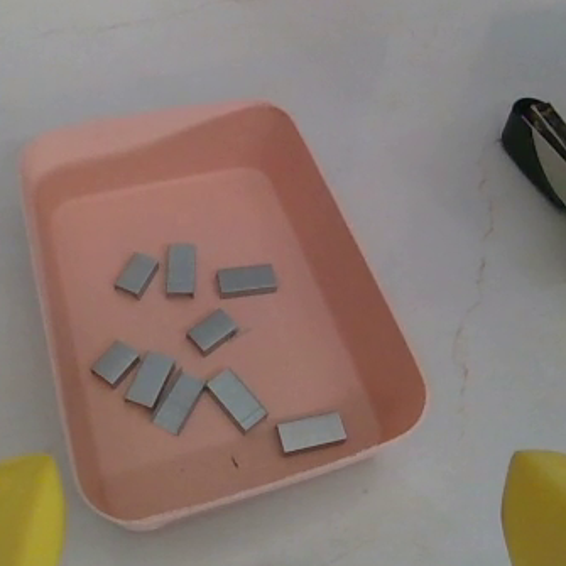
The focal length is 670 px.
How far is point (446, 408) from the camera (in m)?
0.291
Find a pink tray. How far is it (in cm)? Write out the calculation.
Location: (44, 271)
Edges: (149, 114), (269, 489)
Apparent size = √((269 − 149)² + (489 − 114)²) = 394 px
Actual size ≈ 17.8 cm
Depth = focal length × actual size ÷ apparent size = 670 × 17.8 ÷ 394 = 30.3 cm
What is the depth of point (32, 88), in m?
0.378
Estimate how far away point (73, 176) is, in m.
0.320
